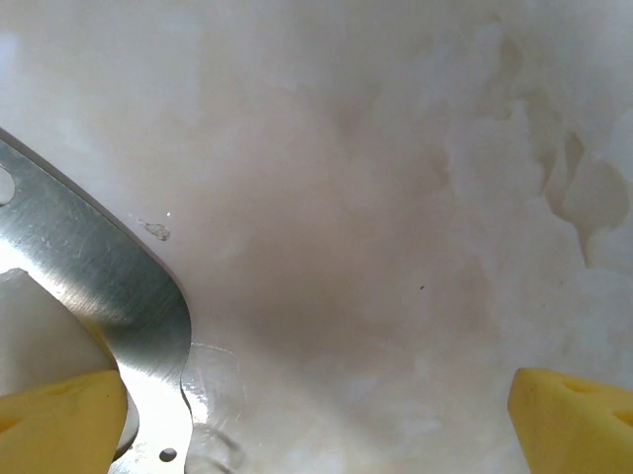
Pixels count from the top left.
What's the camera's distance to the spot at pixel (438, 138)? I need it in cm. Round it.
10 centimeters.

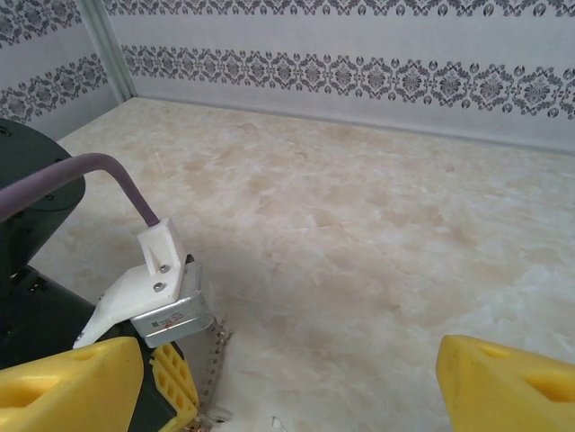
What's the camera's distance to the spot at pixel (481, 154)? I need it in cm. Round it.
53 centimeters.

